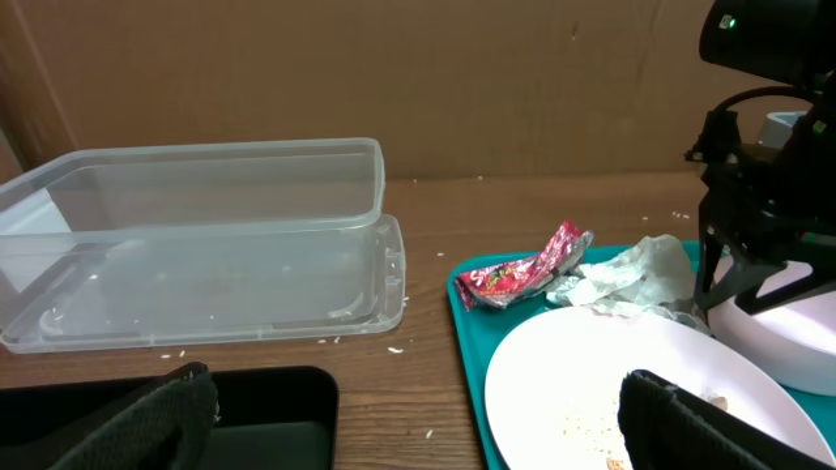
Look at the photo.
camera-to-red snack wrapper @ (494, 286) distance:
36.5 cm
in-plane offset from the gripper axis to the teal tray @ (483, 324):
5.3 cm right, then 14.6 cm down
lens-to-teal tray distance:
34.8 cm
